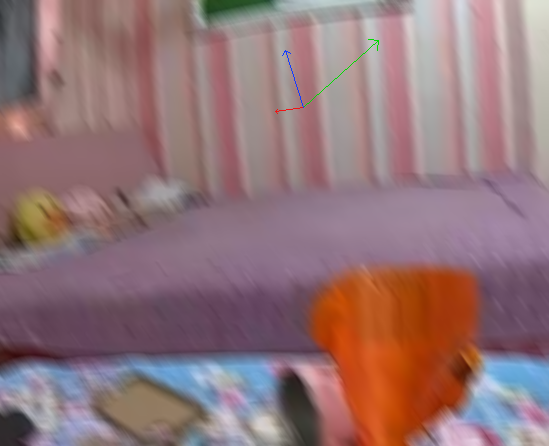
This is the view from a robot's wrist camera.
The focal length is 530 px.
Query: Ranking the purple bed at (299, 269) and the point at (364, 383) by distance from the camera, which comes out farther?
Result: The purple bed at (299, 269)
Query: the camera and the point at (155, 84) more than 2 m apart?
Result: Yep
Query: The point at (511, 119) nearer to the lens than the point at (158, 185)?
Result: Yep
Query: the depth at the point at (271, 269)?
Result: 1.17 m
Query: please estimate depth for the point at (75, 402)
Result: 0.57 m
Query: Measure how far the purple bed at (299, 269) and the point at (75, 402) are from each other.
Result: 0.66 m
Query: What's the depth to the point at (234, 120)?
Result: 3.16 m
